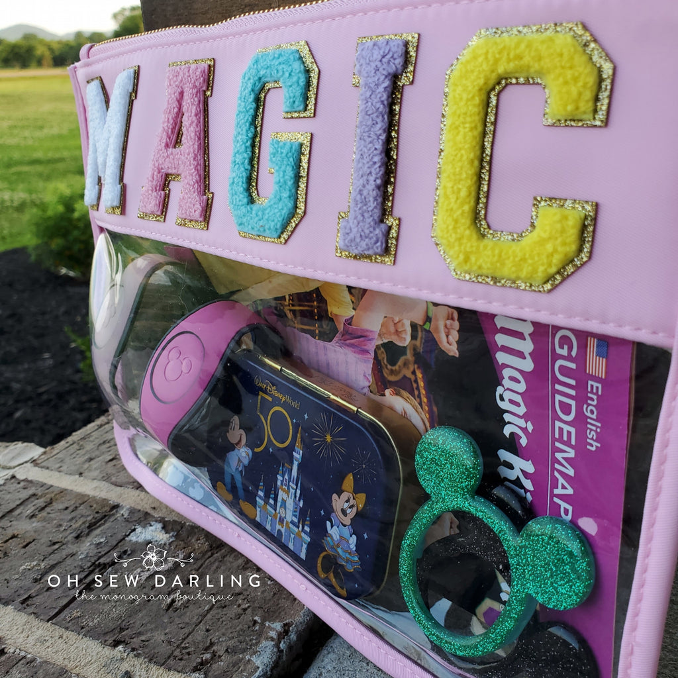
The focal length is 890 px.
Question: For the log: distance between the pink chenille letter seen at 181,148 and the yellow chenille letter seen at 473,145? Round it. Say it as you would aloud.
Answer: six inches

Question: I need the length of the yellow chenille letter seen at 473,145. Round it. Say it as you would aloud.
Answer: four inches

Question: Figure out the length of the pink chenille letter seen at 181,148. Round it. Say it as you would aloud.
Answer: three inches

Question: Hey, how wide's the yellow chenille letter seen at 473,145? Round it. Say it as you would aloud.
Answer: two inches

